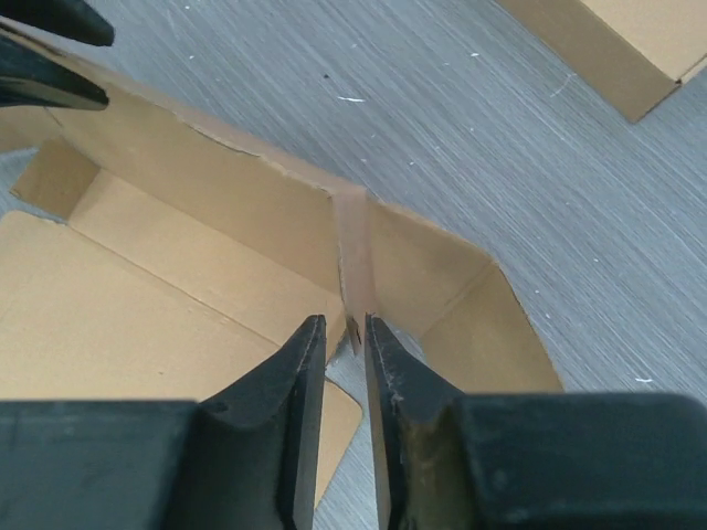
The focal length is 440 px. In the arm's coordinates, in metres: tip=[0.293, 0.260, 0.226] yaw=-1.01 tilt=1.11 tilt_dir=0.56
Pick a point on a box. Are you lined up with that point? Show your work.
Box: pixel (636, 50)
Where the gripper would land if it went straight down: (347, 351)
Offset right in the image: about 0.224 m
Offset up in the image: about 0.223 m
Image right, in the arm's axes = (cos(yaw), sin(yaw)) = (cos(-1.01), sin(-1.01)) = (0.532, -0.847)
Image up, in the arm's axes = (-sin(yaw), cos(yaw)) = (0.847, 0.532)
Move = offset right * image right + offset up * image up = 0.224 * (0.532, -0.847) + 0.223 * (0.847, 0.532) = (0.308, -0.071) m
New position = tip + move = (0.293, 0.260) + (0.308, -0.071) = (0.601, 0.189) m
Distance to move = sqrt(0.308^2 + (-0.071)^2) = 0.316 m
Lined up (within 0.02 m)? 0.316 >= 0.02, so no
